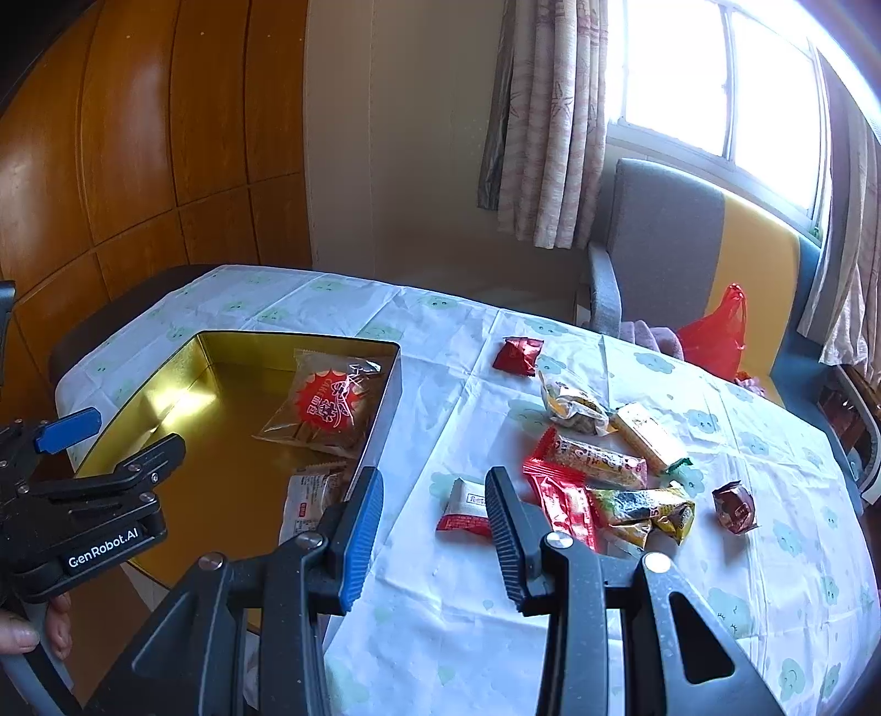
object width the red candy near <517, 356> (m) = 0.046
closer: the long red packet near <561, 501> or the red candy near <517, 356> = long red packet
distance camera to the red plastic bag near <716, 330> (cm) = 55.7
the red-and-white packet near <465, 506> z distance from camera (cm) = 24.0
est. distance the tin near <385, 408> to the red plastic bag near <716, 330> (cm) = 74.7
